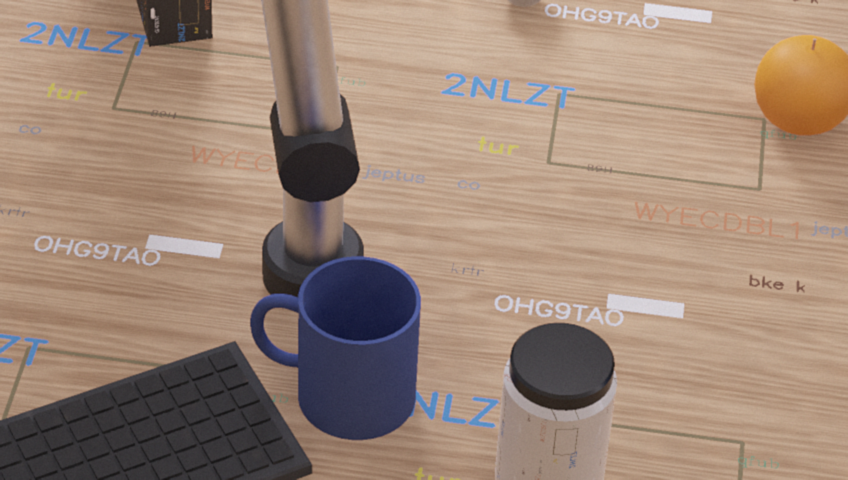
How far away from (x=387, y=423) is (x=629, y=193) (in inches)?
12.51

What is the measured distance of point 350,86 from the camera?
2031 millimetres

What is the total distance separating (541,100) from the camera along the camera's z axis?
2028mm

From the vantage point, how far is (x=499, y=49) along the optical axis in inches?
81.56

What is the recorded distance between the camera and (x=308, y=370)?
1.734 meters

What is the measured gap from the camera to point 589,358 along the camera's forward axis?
1650mm

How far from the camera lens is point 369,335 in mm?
1801

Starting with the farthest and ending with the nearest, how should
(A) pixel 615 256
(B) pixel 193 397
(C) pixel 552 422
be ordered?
(A) pixel 615 256 → (B) pixel 193 397 → (C) pixel 552 422

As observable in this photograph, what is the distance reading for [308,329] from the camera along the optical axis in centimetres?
170.5

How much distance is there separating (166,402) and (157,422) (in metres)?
0.018

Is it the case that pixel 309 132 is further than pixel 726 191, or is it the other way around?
pixel 726 191

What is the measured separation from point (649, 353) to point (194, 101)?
1.442ft

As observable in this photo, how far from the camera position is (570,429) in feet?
5.389

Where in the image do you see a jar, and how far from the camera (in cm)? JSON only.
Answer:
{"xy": [556, 405], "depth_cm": 163.0}

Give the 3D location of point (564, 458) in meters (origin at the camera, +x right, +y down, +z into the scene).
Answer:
(0.094, 0.146, 1.663)

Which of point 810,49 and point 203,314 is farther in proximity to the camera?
point 810,49

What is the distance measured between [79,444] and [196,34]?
1.508 feet

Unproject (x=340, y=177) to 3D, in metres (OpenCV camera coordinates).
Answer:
(-0.059, -0.044, 1.760)
